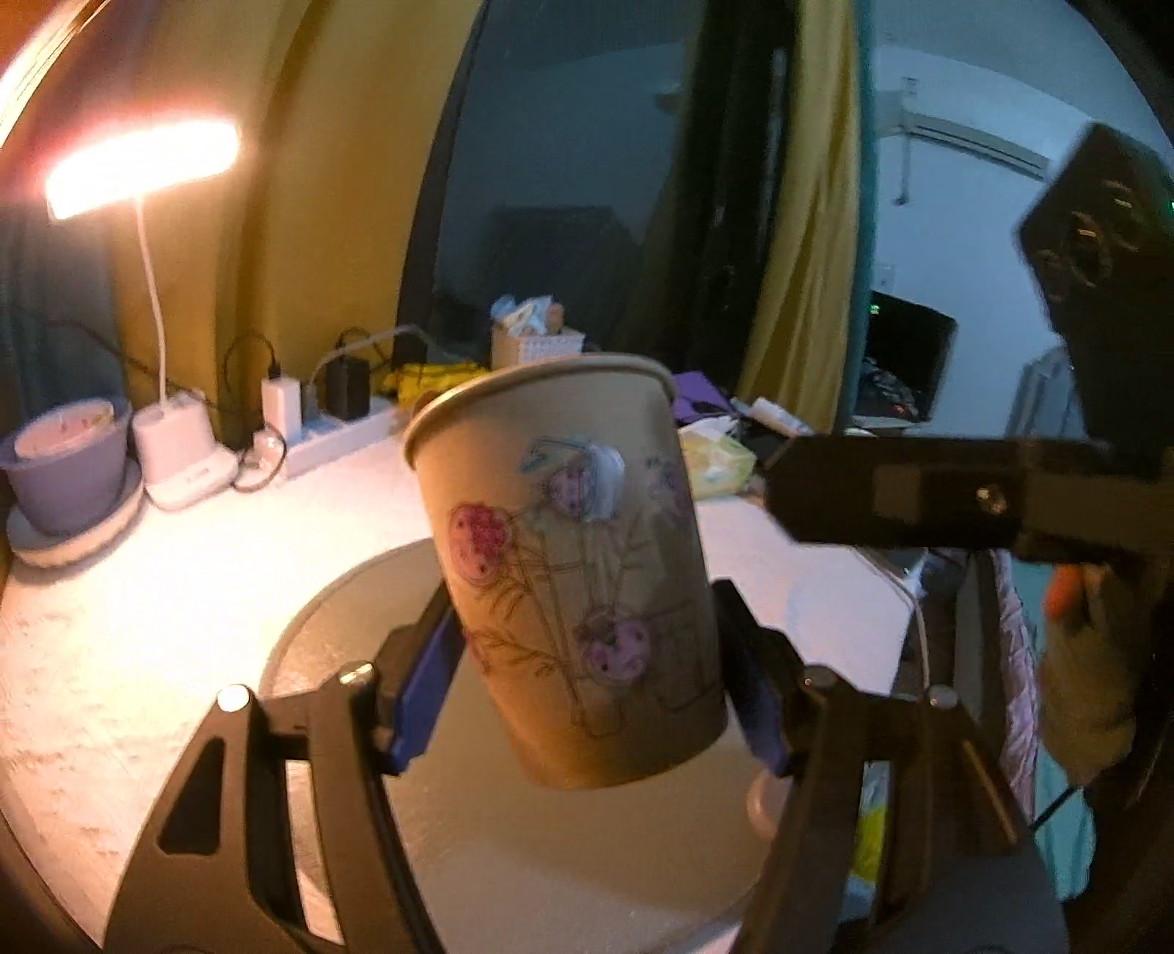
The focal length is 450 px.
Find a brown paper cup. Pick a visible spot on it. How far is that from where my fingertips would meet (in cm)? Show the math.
Where the fingertips would meet: pixel (584, 592), depth ≈ 13.1 cm
Brown paper cup: pixel (552, 468), depth ≈ 8.4 cm
Forward = object depth - fingertip depth = 8.4 - 13.1 = -4.7 cm
Right of the fingertips ≈ -0.6 cm
Down from the fingertips ≈ -3.6 cm
Straight-line distance = sqrt(forward^2 + right^2 + down^2) = sqrt((-4.7)^2 + (-0.6)^2 + (-3.6)^2) = 6.0 cm
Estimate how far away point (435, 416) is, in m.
0.092
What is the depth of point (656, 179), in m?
0.960
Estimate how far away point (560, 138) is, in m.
0.638
